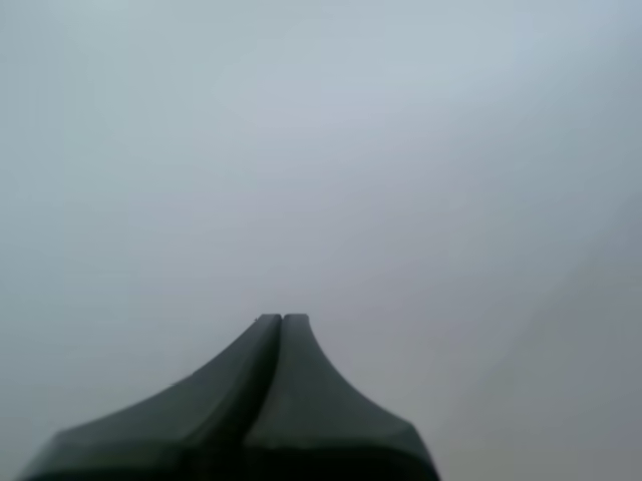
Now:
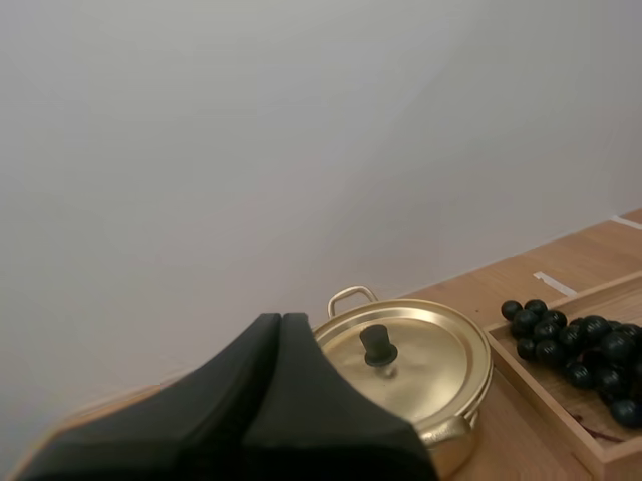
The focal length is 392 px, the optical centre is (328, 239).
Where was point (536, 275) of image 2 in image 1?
out of view
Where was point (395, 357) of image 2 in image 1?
out of view
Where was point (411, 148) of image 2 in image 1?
[512, 383]
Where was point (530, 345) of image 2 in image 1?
out of view
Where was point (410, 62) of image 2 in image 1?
[513, 308]
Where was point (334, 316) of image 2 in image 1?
out of view
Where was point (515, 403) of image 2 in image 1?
out of view
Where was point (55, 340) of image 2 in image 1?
out of view
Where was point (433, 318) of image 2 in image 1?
out of view
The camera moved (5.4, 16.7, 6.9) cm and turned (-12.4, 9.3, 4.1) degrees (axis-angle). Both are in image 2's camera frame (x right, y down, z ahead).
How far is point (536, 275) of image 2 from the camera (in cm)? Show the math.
Same point in image 1: out of view, so can't triangulate
Depth by eye ≈ 49.2 cm
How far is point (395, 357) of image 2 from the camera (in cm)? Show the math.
Same point in image 1: out of view, so can't triangulate
Depth by eye ≈ 31.3 cm
